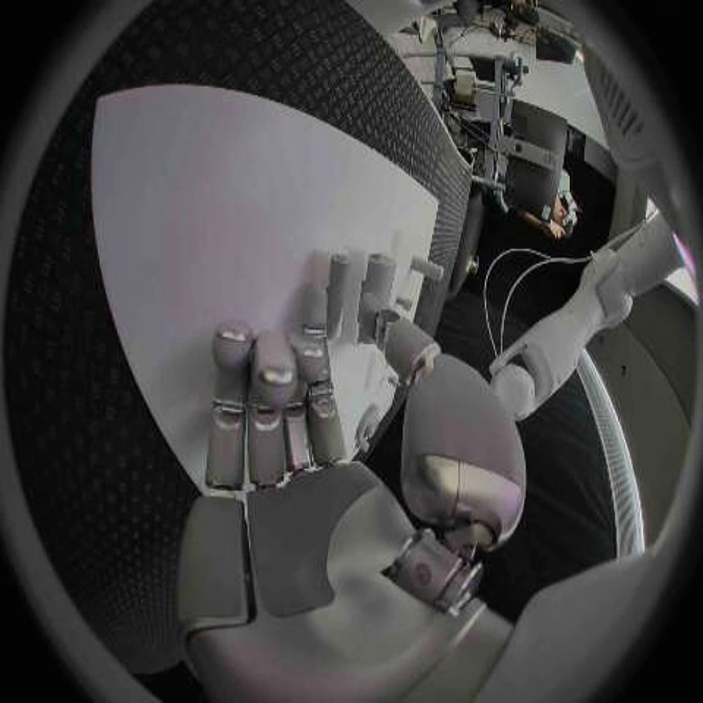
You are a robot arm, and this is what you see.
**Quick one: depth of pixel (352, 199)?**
About 130 mm.

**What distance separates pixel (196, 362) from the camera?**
About 83 mm.

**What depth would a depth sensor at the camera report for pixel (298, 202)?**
About 99 mm.

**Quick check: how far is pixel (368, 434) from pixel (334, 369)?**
About 185 mm.

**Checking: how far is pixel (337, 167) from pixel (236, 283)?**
About 89 mm.

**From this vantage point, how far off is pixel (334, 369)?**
About 197 mm.

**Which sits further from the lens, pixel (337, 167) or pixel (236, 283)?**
Pixel (337, 167).

